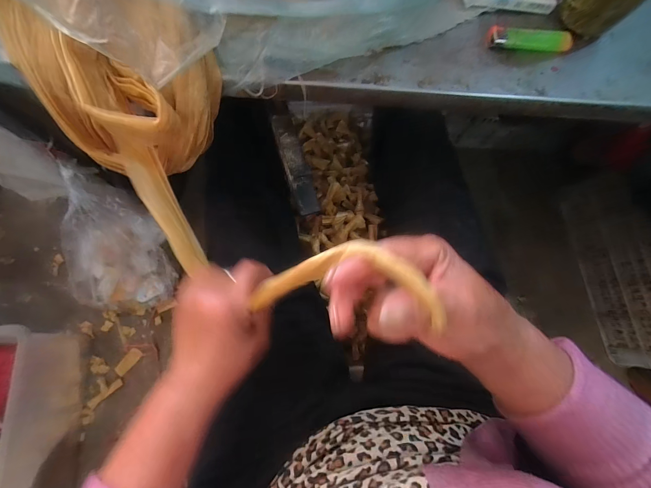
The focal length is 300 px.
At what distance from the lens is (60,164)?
54.4 centimetres

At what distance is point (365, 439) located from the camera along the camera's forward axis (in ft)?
0.934

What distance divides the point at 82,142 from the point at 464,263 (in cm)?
39.1

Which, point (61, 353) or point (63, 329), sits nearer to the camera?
point (61, 353)

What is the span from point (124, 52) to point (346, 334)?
296 mm

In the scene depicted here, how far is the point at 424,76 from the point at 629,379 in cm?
98.6

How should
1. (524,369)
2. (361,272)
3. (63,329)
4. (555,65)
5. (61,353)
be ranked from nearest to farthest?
(361,272) < (524,369) < (555,65) < (61,353) < (63,329)

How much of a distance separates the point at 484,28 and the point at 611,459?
418 mm

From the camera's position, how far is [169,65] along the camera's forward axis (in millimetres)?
268

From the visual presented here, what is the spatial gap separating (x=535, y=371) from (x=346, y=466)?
0.181 metres

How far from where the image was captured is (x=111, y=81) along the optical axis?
0.910 feet

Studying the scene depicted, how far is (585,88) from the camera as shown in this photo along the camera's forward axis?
0.320 m

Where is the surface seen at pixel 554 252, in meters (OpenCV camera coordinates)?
(0.705, 0.026, 0.914)

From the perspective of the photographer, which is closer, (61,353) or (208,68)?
(208,68)

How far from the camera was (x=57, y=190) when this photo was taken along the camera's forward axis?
624 mm

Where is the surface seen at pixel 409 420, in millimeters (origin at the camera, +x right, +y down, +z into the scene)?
(84, 176, 295)

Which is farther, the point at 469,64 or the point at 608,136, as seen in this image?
the point at 608,136

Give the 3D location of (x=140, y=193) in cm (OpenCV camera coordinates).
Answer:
(-17.6, -4.9, 28.3)

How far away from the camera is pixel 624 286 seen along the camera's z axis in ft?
2.462

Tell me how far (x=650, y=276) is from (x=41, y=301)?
1.492m

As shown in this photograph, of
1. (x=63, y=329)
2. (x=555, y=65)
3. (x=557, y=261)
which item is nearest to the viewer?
(x=555, y=65)

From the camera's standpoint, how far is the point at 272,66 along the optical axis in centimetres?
29.2

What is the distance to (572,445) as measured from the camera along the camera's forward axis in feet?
0.718
